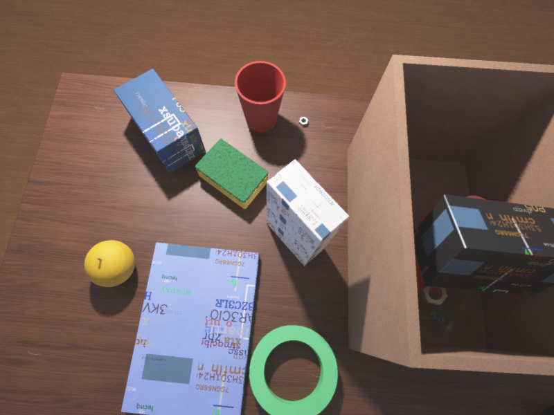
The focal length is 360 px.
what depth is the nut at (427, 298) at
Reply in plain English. The distance from the camera to the nut at (427, 298) is 17.6 inches.
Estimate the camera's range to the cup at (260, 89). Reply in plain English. The camera sees the cup at (260, 89) at a depth of 22.2 inches.
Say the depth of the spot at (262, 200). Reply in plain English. The estimated depth of the spot at (262, 200) from the camera is 21.8 inches.
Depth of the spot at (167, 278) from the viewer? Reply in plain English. The spot at (167, 278) lies at roughly 19.6 inches from the camera.
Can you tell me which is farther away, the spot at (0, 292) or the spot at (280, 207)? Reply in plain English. Seen from the camera, of the spot at (0, 292) and the spot at (280, 207) the further one is the spot at (0, 292).
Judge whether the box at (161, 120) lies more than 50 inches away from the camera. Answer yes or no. No.
